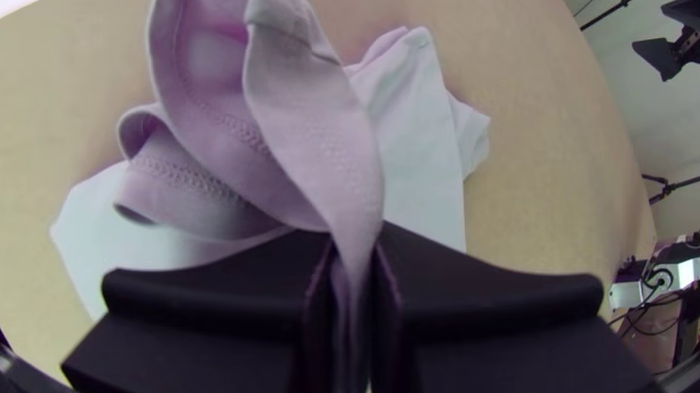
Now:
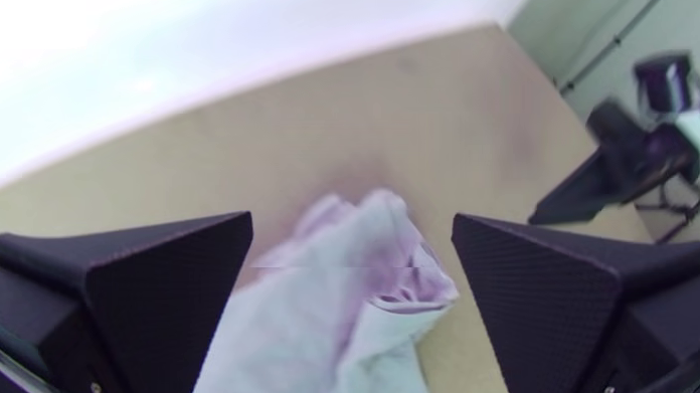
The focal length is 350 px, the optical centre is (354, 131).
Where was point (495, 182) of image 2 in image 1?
[521, 67]
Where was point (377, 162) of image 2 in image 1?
[427, 19]
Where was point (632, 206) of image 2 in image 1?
[627, 138]
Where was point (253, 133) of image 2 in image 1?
out of view
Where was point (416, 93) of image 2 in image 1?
out of view
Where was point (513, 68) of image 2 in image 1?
out of view
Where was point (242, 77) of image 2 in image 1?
out of view
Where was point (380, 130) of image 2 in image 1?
out of view
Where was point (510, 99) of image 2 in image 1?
[534, 7]
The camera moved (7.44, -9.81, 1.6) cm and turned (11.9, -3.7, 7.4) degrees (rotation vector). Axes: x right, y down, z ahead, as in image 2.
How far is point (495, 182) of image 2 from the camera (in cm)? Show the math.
Same point in image 1: (521, 67)
Lens distortion: too large to triangulate
Depth ~ 43.4 cm
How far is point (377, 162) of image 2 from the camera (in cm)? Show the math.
Same point in image 1: (427, 19)
Lens distortion: too large to triangulate
Depth ~ 39.5 cm
